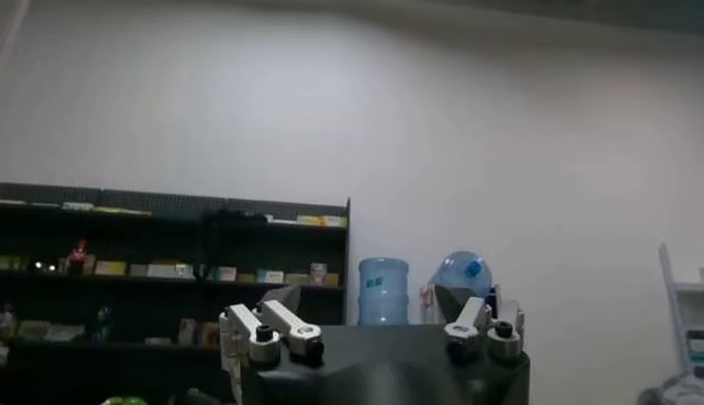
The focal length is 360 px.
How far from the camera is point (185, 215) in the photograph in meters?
2.14

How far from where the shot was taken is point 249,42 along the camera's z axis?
255.3cm

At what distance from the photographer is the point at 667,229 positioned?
2.49 meters

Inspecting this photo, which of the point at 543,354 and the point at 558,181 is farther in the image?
the point at 558,181

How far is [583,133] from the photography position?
2633mm

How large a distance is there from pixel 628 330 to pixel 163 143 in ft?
10.41

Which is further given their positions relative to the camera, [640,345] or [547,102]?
[547,102]

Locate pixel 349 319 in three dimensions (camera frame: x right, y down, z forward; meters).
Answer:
(-0.035, 0.650, 2.067)

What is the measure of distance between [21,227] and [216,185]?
1.05 meters

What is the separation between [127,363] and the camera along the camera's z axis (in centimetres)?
184.1

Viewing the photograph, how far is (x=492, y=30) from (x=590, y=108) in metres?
0.95

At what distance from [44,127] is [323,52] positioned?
1.85 metres

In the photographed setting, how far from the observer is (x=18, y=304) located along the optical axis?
186.9 cm

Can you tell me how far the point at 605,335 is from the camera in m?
2.24

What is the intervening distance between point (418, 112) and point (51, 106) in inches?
93.98

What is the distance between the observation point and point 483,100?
2620 mm

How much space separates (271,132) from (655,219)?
2.72 m

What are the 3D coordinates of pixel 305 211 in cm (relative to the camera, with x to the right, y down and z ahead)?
(-30.7, 3.6, 221.6)

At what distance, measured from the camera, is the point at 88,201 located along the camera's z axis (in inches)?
82.54

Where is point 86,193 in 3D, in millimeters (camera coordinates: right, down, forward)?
(-1587, -75, 2109)

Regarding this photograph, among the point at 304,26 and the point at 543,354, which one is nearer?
the point at 543,354
